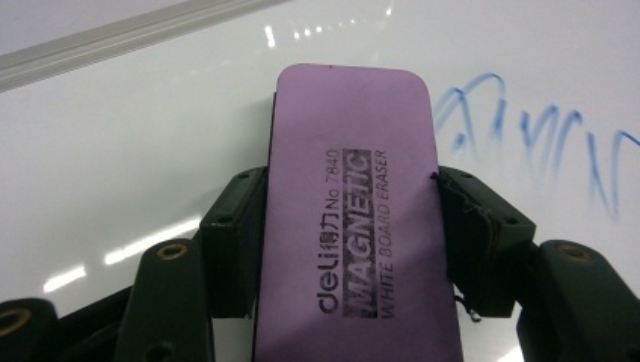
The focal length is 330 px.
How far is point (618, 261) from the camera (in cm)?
12.0
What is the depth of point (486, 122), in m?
0.140
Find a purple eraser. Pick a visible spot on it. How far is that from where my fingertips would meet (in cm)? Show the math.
Where the fingertips would meet: at (348, 203), depth ≈ 11.4 cm
Purple eraser: at (356, 305), depth ≈ 7.6 cm
Forward = object depth - fingertip depth = 7.6 - 11.4 = -3.8 cm
Right of the fingertips ≈ -0.1 cm
Down from the fingertips ≈ 2.1 cm
Total distance = sqrt(forward^2 + right^2 + down^2) = sqrt((-3.8)^2 + (-0.1)^2 + 2.1^2) = 4.3 cm
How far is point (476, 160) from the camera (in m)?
0.132
